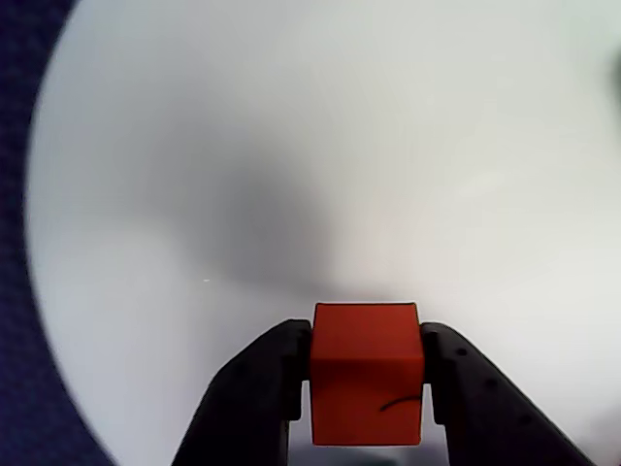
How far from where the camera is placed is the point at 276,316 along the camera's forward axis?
145 mm

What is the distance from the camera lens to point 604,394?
14.3 cm

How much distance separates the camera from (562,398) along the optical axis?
14.5 centimetres

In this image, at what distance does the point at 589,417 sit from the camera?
0.485 feet
